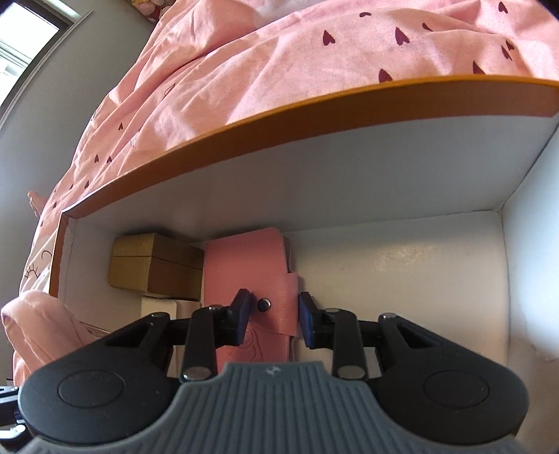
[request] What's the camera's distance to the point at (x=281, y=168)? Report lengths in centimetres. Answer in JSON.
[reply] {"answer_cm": 10.3}
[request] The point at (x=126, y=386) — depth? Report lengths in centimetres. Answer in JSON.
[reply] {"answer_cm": 4.6}
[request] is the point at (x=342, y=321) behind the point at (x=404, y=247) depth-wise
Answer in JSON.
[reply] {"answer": false}
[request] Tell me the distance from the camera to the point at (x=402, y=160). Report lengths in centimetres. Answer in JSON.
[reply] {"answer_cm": 8.9}
